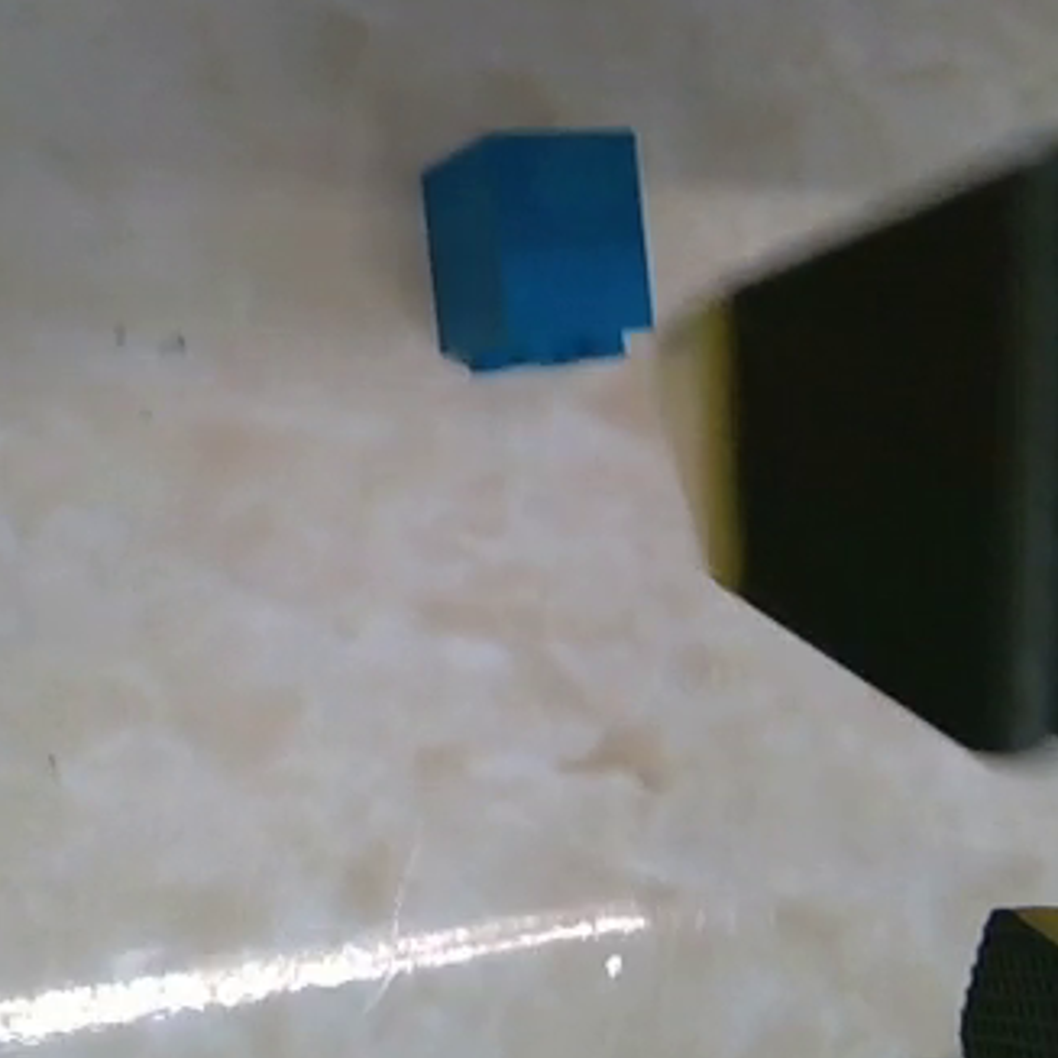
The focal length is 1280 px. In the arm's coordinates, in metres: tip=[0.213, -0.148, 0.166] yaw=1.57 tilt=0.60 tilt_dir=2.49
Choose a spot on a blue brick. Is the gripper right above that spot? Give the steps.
Blue brick: pixel (538, 253)
Spot straight below the gripper: (68, 693)
Offset right in the picture ≈ 0.079 m
Offset up in the picture ≈ 0.082 m
Picture right, in the arm's axes = (cos(yaw), sin(yaw)) = (cos(1.57), sin(1.57)) = (0.001, 1.000)
Picture up, in the arm's axes = (-sin(yaw), cos(yaw)) = (-1.000, 0.001)
Move = offset right × picture right + offset up × picture up = 0.079 × (0.001, 1.000) + 0.082 × (-1.000, 0.001) = (-0.082, 0.079) m
Goal = tip + move = (0.213, -0.148) + (-0.082, 0.079) = (0.131, -0.069) m
Distance to move = √((-0.082)² + 0.079²) = 0.114 m
Lined up (within 0.02 m)? 0.114 ≥ 0.02, so no
